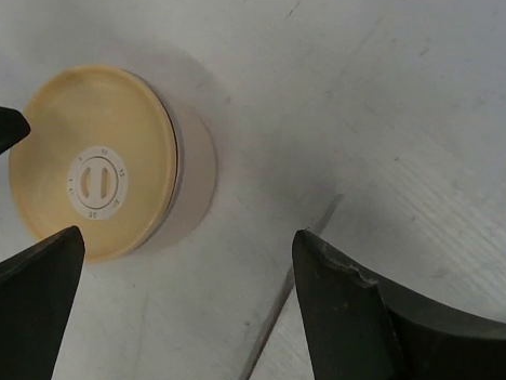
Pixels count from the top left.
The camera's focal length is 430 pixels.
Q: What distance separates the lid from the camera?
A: Roughly 244 mm
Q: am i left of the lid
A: Nope
